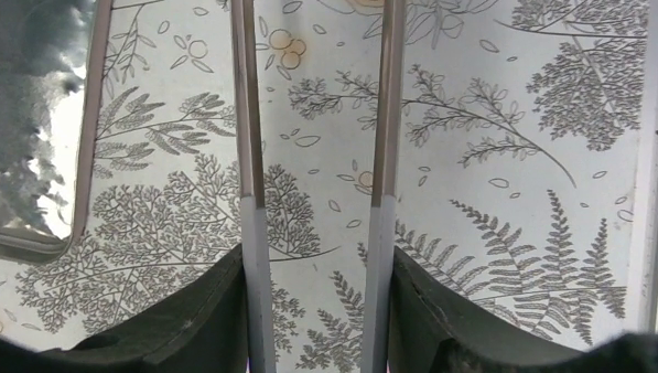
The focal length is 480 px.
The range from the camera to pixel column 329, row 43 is 8 inches.
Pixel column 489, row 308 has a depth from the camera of 9 inches.
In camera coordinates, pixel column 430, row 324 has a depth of 3 inches.
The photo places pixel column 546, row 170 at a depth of 8 inches.
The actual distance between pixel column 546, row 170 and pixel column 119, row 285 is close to 8 inches.
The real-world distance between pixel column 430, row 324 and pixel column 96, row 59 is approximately 8 inches.
